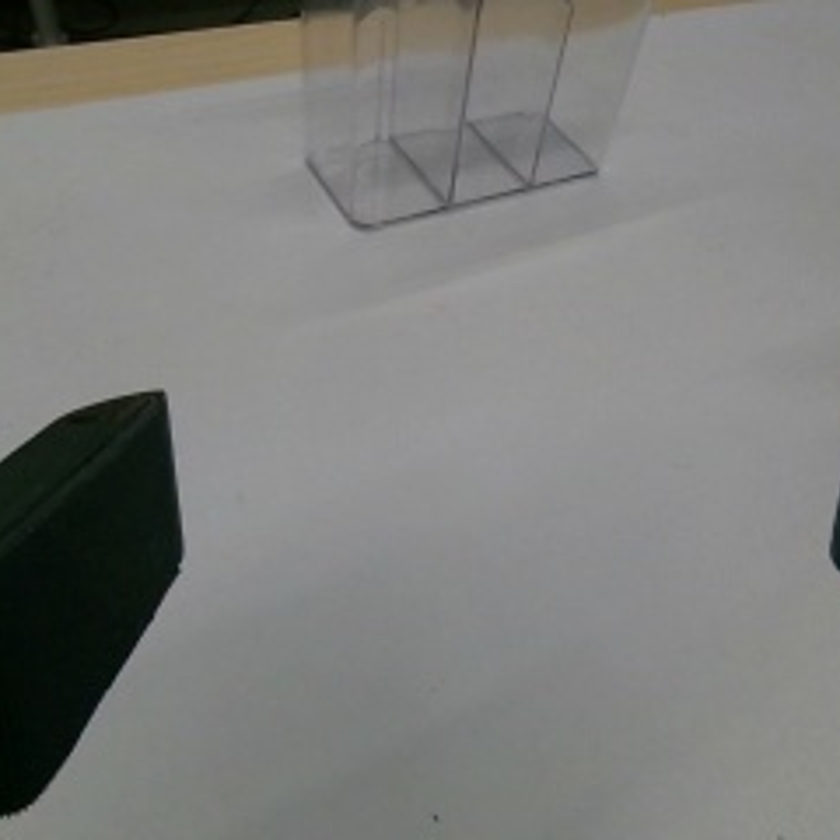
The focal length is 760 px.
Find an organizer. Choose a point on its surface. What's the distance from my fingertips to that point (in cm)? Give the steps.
Where the fingertips would meet: at (526, 433), depth ≈ 11.2 cm
Organizer: at (460, 89), depth ≈ 28.3 cm
Ahead = object depth - fingertip depth = 28.3 - 11.2 = 17.1 cm
Right of the fingertips ≈ -0.9 cm
Down from the fingertips ≈ -12.5 cm
Distance = √(ahead² + right² + down²) = √(17.1² + (-0.9)² + (-12.5)²) = 21.2 cm
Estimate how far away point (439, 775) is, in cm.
18.4
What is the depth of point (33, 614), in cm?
6.9
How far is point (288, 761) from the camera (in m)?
0.182
